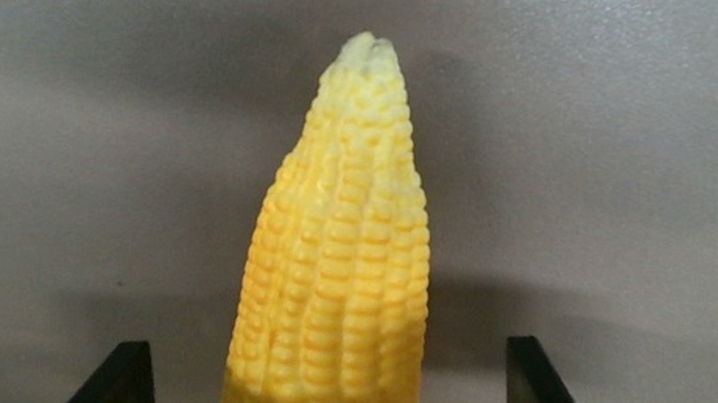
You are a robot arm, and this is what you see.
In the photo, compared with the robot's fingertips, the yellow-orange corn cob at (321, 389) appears lower.
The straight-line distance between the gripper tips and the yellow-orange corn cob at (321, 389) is 4.1 centimeters.
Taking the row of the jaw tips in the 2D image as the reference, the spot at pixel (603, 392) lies below it.
